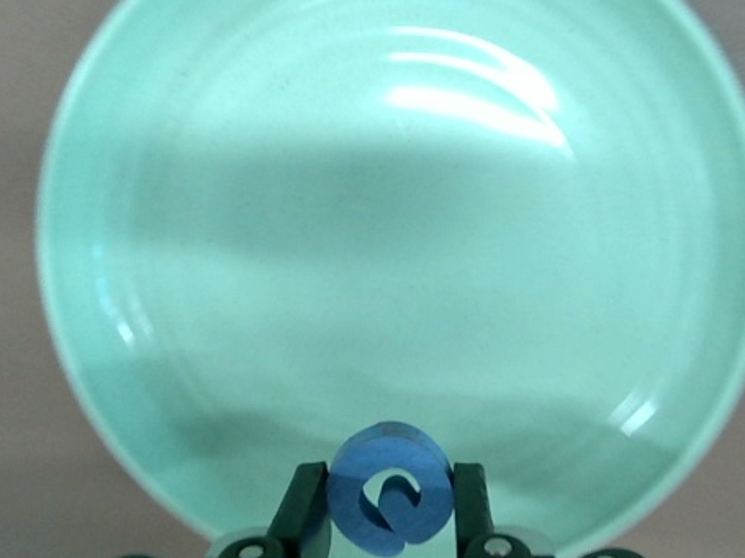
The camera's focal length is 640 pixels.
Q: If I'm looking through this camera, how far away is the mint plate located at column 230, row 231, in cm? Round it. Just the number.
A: 19
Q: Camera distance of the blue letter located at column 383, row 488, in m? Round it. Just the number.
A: 0.15
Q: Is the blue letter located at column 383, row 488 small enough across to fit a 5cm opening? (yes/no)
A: Yes.
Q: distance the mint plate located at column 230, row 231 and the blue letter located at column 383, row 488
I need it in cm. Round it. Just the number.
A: 9
